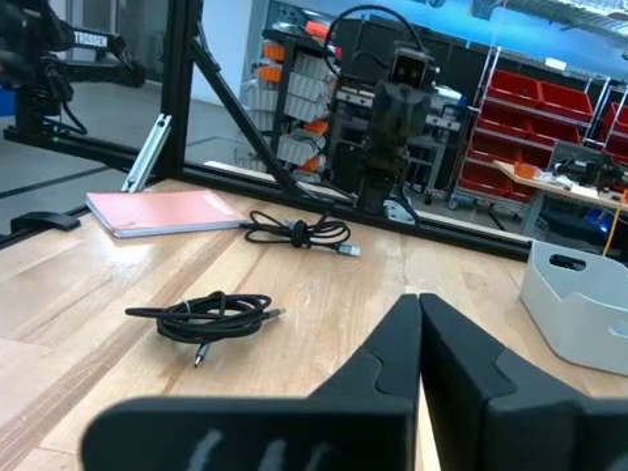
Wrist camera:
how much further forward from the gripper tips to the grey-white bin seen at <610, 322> 11.1 in
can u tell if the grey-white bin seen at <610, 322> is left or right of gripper right
